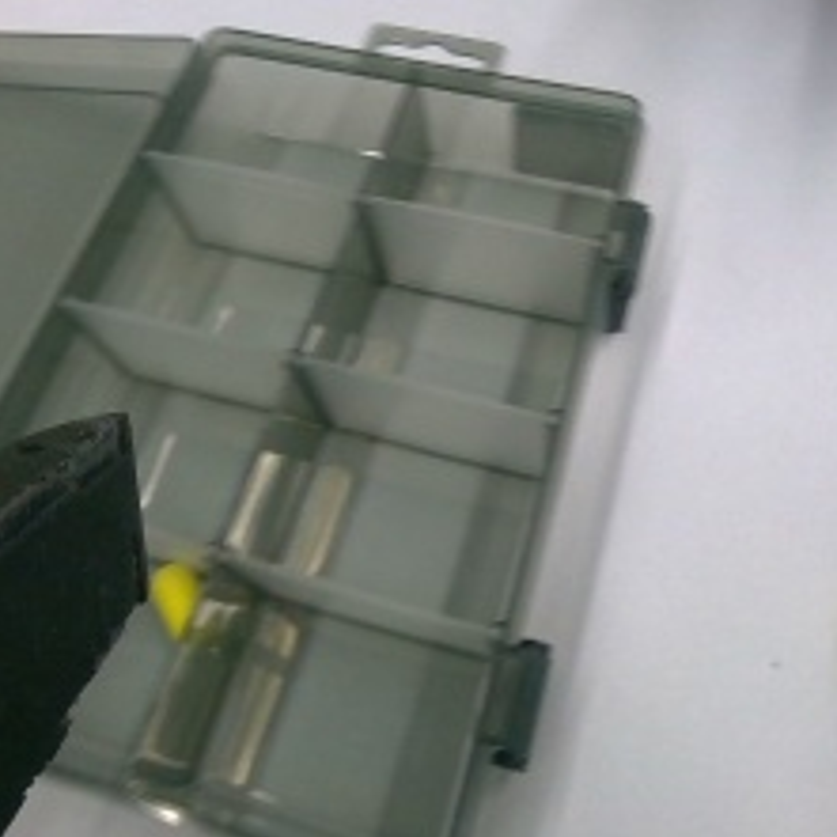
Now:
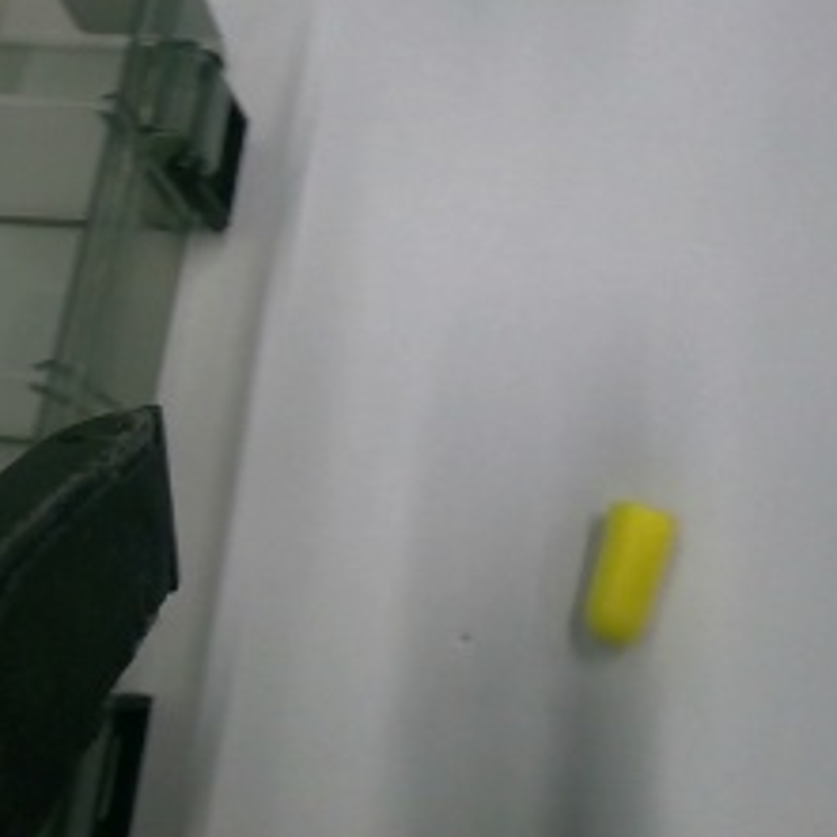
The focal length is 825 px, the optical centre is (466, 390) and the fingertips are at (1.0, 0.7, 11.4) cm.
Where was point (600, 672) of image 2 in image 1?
out of view
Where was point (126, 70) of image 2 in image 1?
[609, 219]
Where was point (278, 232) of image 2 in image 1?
[649, 340]
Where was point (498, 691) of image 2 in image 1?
[797, 709]
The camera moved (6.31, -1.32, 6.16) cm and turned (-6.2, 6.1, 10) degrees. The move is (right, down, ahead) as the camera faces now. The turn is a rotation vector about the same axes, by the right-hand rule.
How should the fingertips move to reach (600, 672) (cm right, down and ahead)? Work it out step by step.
Match in image 1: out of view, so can't triangulate
Depth by eye ≈ 15.1 cm
Right of the camera = (x - centre x) × depth / focal length = (600 - 466) × 15.1 / 825 = 2.5 cm
Down from the camera = (y - centre y) × depth / focal length = (672 - 390) × 15.1 / 825 = 5.2 cm
From the fingertips = (right, down, depth) - fingertips = (2.5, 5.2, 15.1) - (1.0, 0.7, 11.4) = (1.5, 4.5, 3.7) cm
Between the fingers? no
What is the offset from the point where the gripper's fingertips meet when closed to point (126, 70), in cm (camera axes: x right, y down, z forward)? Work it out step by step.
Match in image 1: (609, 219)
Lens distortion: small
Without the rotation = (609, 219) rotated by (6.2, -6.1, -10) degrees = (483, 111)
Disparity in x = 483 - 126 = 357 px
Pixels from centre = 483 - 466 = 17 px
Depth = (focal length × move right - pixels from centre × move ahead) / disparity = (825 × 6.31 - 17 × 6.16) / 357 = (5205.75 - 104.72) / 357 = 5101.03 / 357 = 14.3 cm
Right of the camera = (x - centre x) × depth / focal length = (126 - 466) × 14.3 / 825 = -5.9 cm
Down from the camera = (y - centre y) × depth / focal length = (70 - 390) × 14.3 / 825 = -5.5 cm
From the fingertips = (right, down, depth) - fingertips = (-5.9, -5.5, 14.3) - (1.0, 0.7, 11.4) = (-6.9, -6.2, 2.9) cm
Between the fingers? no
